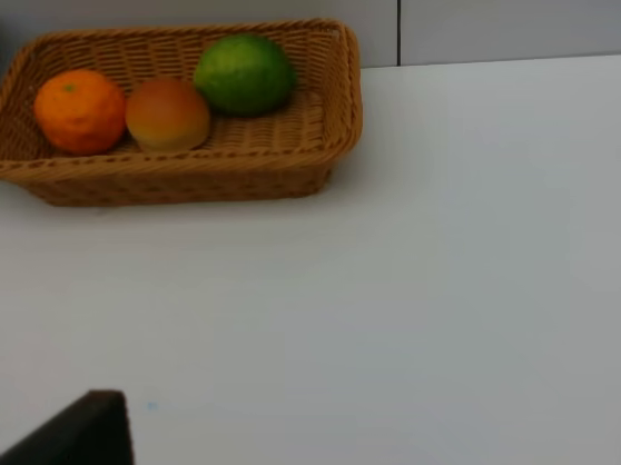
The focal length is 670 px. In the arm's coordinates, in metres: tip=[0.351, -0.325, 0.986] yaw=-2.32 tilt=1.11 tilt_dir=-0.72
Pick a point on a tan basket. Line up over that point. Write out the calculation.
Tan basket: pixel (177, 178)
Going straight down, the gripper lands: below the image
Offset right in the image ≈ -0.149 m
Offset up in the image ≈ 0.315 m
Image right, in the arm's axes = (cos(yaw), sin(yaw)) = (cos(-2.32), sin(-2.32)) = (-0.681, -0.732)
Image up, in the arm's axes = (-sin(yaw), cos(yaw)) = (0.732, -0.681)
Move = offset right * image right + offset up * image up = -0.149 * (-0.681, -0.732) + 0.315 * (0.732, -0.681) = (0.332, -0.105) m
New position = tip + move = (0.351, -0.325) + (0.332, -0.105) = (0.683, -0.430) m
Distance to move = sqrt(0.332^2 + (-0.105)^2) = 0.348 m
Lined up to begin with (within 0.02 m)? 0.348 >= 0.02, so no
